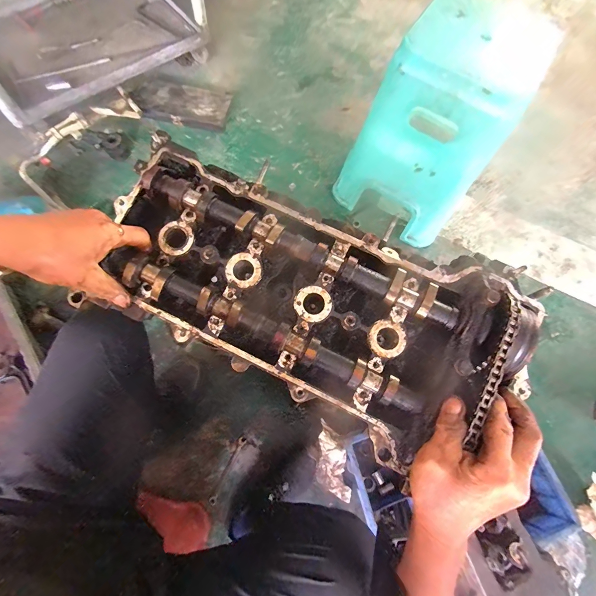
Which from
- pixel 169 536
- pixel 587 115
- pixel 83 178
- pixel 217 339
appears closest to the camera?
pixel 217 339

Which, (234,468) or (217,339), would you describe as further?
(234,468)

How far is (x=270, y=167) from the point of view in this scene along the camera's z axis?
1.038 meters

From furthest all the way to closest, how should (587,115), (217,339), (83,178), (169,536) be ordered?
(587,115), (83,178), (169,536), (217,339)

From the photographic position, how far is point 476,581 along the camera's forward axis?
1.799 feet

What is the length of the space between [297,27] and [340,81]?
1.250 ft

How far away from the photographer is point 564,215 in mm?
1074

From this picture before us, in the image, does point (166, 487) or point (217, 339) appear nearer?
point (217, 339)

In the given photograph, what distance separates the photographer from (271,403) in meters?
0.806

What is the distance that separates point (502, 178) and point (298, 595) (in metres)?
1.294

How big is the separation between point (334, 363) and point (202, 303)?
15.1cm

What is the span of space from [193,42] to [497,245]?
1.233 meters

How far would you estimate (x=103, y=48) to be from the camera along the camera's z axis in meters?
0.987

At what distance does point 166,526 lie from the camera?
671 mm

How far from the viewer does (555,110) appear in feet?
3.855

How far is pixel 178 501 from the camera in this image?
2.299ft

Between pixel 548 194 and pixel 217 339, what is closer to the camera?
pixel 217 339

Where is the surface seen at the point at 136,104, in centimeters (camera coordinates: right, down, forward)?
(-53.2, -63.7, 100.3)

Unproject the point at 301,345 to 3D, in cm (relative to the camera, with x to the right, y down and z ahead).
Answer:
(0.3, 4.9, 31.6)

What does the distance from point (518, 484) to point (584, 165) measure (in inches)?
55.47

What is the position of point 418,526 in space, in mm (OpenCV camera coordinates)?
(105, 198, 263)

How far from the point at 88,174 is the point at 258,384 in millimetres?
901

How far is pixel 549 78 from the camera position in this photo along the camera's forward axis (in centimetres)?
124.4
